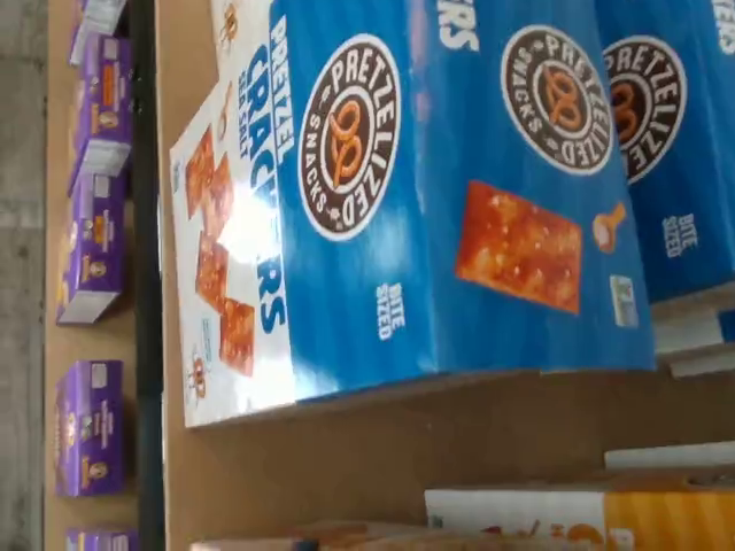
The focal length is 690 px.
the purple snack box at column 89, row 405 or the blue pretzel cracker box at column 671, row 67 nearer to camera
the blue pretzel cracker box
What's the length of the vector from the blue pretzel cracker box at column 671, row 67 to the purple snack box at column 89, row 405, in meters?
roughly 0.661 m
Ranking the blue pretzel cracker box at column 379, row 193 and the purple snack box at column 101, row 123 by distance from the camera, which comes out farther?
the purple snack box
